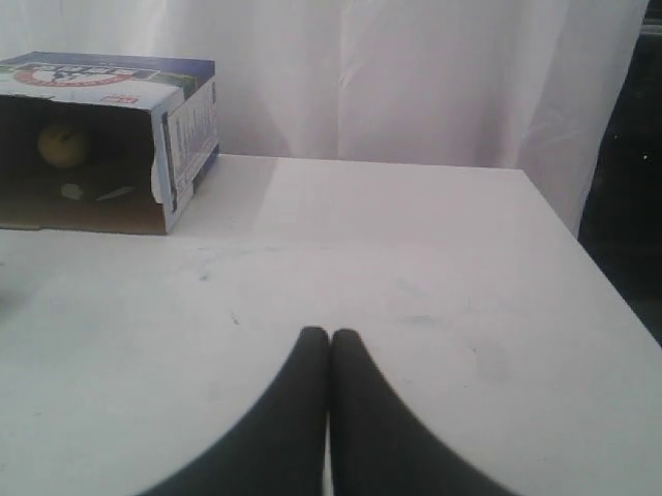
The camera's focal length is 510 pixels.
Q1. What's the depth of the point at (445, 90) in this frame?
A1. 79.0cm

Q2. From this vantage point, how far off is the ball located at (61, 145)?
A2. 65.2cm

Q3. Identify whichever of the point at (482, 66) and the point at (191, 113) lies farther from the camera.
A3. the point at (482, 66)

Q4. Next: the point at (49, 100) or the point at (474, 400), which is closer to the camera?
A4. the point at (474, 400)

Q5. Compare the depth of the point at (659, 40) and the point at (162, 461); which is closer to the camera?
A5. the point at (162, 461)

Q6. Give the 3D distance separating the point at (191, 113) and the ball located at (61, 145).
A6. 19.3cm

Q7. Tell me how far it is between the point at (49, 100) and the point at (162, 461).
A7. 34.2cm

